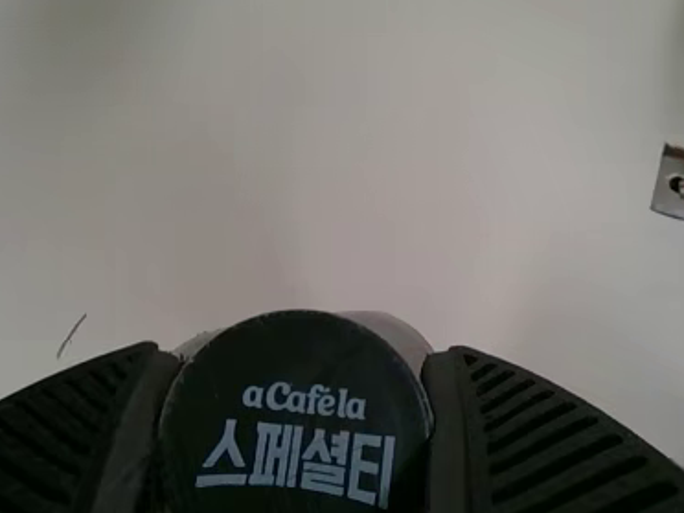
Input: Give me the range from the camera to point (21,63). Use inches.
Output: approximately 15.0 inches
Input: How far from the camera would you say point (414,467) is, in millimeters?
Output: approximately 100 millimeters
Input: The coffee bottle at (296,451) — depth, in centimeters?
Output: approximately 10.0 centimeters
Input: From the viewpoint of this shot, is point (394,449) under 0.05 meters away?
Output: no
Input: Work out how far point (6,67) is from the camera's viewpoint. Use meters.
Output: approximately 0.379 meters
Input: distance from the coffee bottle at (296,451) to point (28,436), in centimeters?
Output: approximately 3.6 centimeters
